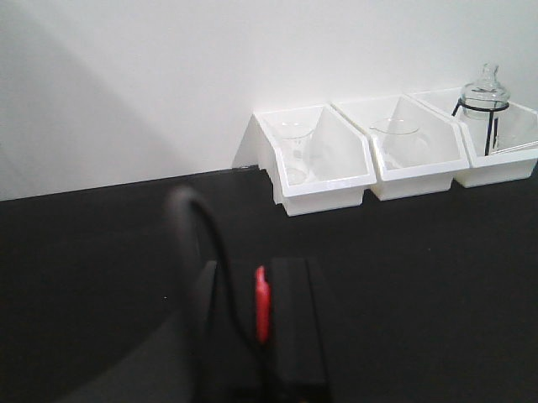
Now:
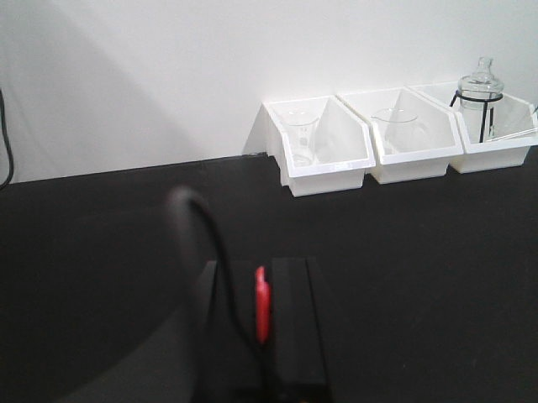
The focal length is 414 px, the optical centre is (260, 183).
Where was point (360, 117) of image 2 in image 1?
[358, 128]
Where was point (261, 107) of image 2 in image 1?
[252, 117]
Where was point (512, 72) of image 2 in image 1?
[514, 78]
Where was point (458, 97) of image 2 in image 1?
[461, 106]
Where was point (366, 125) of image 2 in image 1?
[366, 138]
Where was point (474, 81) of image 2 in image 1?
[478, 89]
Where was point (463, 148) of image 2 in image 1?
[469, 161]
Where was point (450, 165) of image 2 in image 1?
[454, 180]
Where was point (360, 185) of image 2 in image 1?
[359, 203]
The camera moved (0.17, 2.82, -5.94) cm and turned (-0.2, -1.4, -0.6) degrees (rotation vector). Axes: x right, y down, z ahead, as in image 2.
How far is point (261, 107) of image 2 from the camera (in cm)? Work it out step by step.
In image 1: (252, 117)
Lens distortion: small
With the camera's turn undone = (252, 117) rotated by (0.2, 1.4, 0.6) degrees = (263, 116)
Parallax in y = 116 - 107 = 9 px, too small to triangulate
Depth ≈ 86.7 cm
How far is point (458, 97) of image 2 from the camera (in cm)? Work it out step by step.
In image 1: (461, 106)
Lens distortion: small
With the camera's turn undone = (461, 106) rotated by (0.2, 1.4, 0.6) degrees = (475, 106)
Parallax in x = 475 - 458 = 17 px
Pixels from centre = 475 - 260 = 215 px
Depth = (focal length · move right - pixels from centre · move ahead) / parallax = (414 · 0.17 - 215 · (-5.94)) / 17 = (70.38 - (-1277.1)) / 17 = 1347.48 / 17 = 79.3 cm
